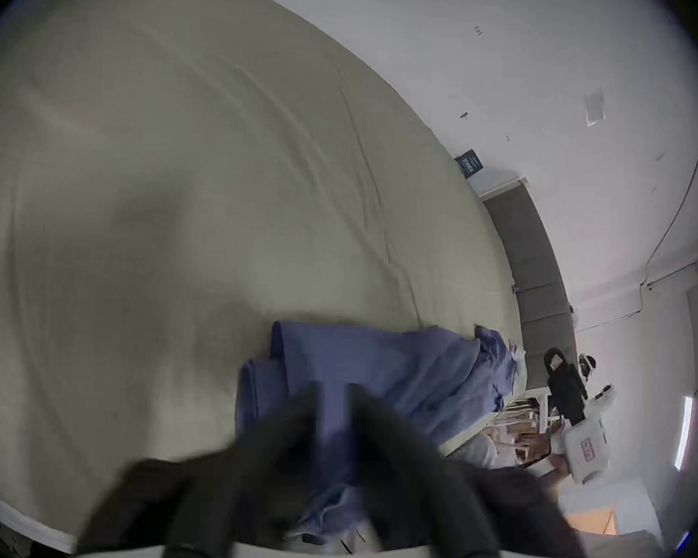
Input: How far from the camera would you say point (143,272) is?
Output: 11.3 centimeters
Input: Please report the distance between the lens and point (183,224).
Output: 13.9 centimeters
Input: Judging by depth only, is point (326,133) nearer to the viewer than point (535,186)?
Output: Yes
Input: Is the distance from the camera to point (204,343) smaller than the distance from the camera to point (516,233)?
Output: Yes
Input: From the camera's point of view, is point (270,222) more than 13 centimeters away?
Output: Yes
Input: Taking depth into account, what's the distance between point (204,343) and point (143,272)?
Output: 6.0 centimeters
